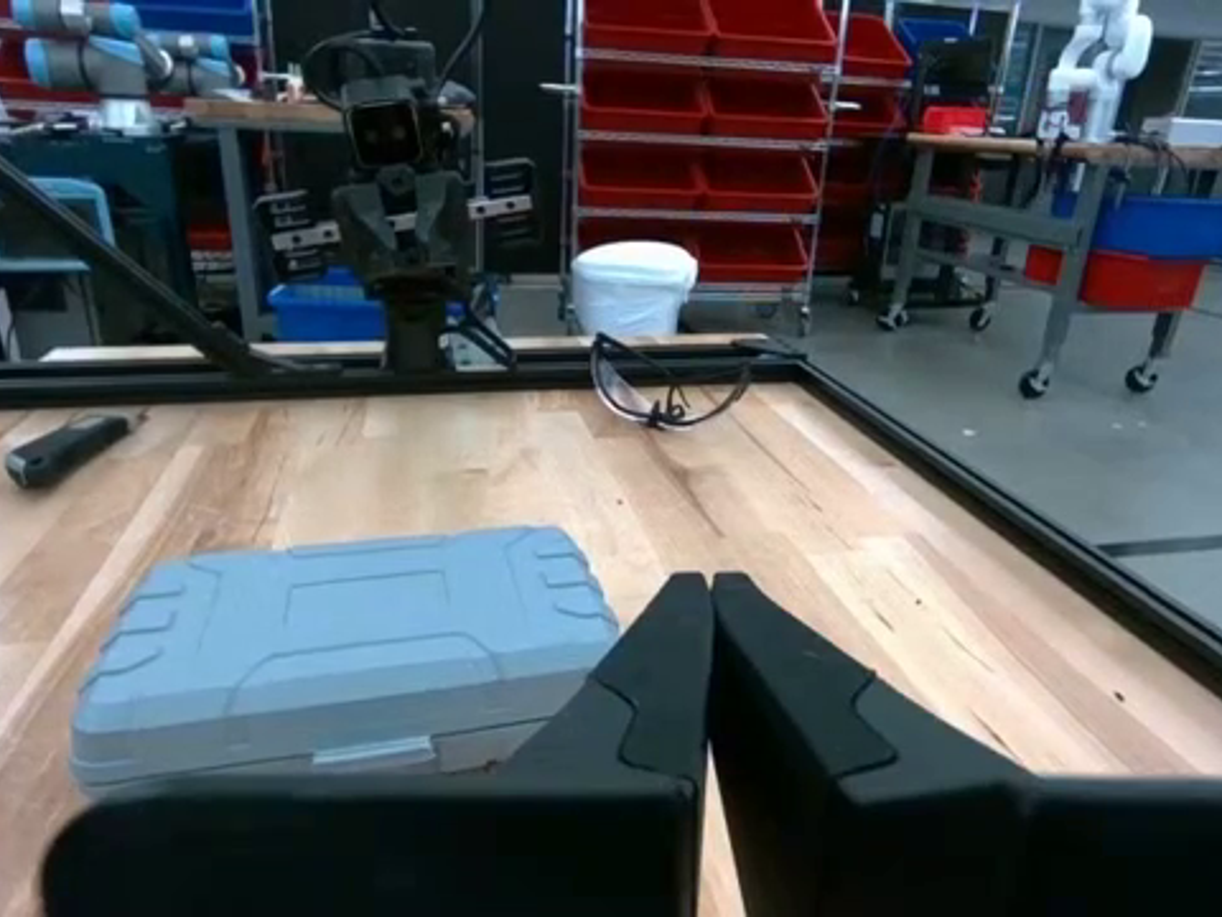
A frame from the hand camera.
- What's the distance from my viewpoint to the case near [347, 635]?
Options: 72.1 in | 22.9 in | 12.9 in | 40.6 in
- 12.9 in
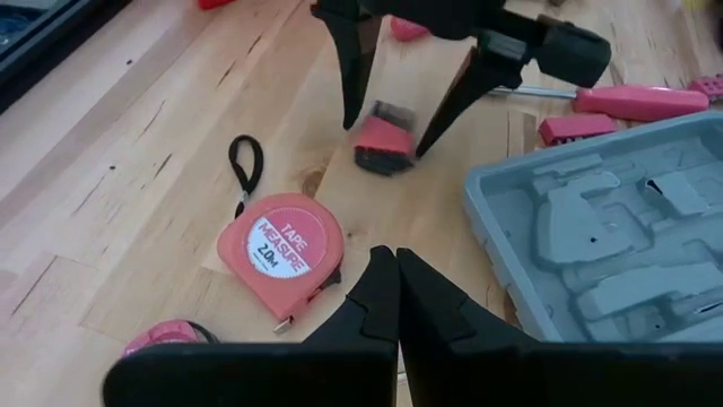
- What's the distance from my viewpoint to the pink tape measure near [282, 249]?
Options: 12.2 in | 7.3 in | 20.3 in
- 7.3 in
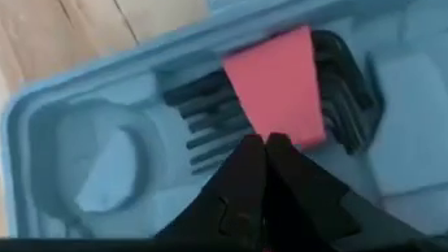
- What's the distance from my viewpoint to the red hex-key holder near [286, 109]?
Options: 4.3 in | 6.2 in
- 4.3 in
